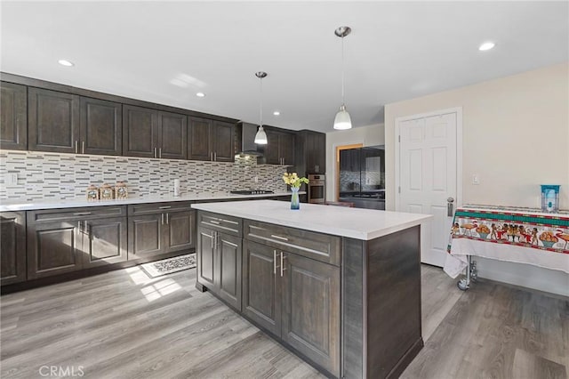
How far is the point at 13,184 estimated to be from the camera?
9.79 feet

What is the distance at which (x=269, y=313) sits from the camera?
72.9 inches

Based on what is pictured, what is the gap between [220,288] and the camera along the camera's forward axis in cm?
234

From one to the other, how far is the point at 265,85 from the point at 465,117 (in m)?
2.53

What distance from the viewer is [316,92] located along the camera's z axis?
3.38m

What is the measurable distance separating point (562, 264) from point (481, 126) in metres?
1.65

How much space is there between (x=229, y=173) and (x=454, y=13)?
162 inches

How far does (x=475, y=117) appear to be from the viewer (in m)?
3.09

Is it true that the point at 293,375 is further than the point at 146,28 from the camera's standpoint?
No

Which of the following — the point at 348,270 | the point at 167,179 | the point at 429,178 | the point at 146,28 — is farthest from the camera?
the point at 167,179

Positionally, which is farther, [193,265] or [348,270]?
[193,265]

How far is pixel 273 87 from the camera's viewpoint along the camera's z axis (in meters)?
3.19

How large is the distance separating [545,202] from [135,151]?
4926 millimetres

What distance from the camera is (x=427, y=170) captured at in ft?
11.4

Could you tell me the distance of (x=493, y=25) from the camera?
1910mm

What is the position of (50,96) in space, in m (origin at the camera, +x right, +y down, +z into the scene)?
(-2.77, -1.10, 2.98)

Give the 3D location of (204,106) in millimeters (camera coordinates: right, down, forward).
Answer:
(-1246, -1302, 3945)

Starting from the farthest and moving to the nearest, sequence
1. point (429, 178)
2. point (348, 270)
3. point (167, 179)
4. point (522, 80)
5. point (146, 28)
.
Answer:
point (167, 179), point (429, 178), point (522, 80), point (146, 28), point (348, 270)

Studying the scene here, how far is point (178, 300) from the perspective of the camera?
98.3 inches

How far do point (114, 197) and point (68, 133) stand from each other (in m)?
0.99

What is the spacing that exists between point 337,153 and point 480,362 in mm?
4790

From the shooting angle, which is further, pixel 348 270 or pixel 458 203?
pixel 458 203

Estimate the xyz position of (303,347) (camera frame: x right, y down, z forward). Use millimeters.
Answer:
(122, 1008, 1609)
